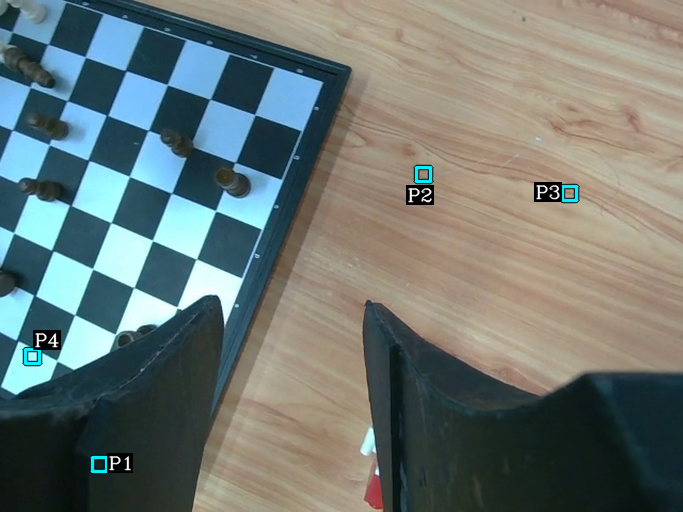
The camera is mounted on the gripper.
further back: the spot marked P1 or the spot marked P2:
the spot marked P2
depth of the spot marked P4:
31.5 cm
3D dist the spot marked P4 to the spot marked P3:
38.8 cm
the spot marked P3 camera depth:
30.5 cm
